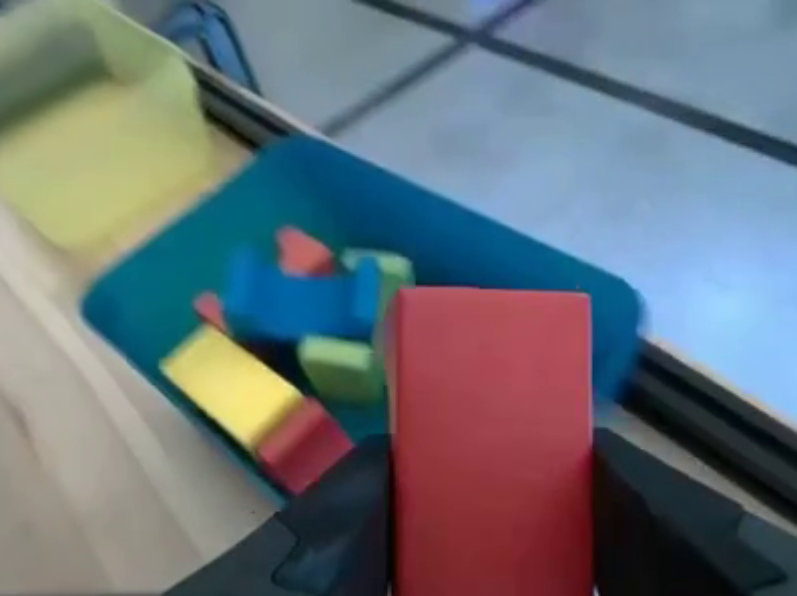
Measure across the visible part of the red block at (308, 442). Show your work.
True size ≈ 3.1 cm
Opposite edges: (274, 477), (332, 418)
Size in pixels = √((332 - 274)² + (477 - 418)²) = 83 px
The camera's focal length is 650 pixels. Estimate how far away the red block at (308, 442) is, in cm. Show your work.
Distance from the camera = focal length × true size / size in pixels = 650 × 3.1 / 83 = 24.3 cm
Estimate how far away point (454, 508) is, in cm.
9.4
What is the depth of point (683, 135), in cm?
163.2
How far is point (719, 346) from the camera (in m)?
1.26
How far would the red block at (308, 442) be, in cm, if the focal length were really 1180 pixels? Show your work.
Distance from the camera = focal length × true size / size in pixels = 1180 × 3.1 / 83 = 44.1 cm
